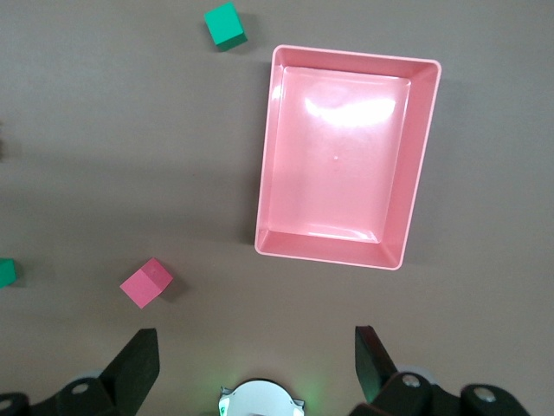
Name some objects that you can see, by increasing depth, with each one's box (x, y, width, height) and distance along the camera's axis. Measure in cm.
green cube: [204, 3, 44, 48], 52.0 cm
pink plastic tray: [255, 46, 186, 224], 59.4 cm
pink cube: [120, 257, 53, 52], 63.1 cm
green cube: [0, 258, 16, 30], 68.8 cm

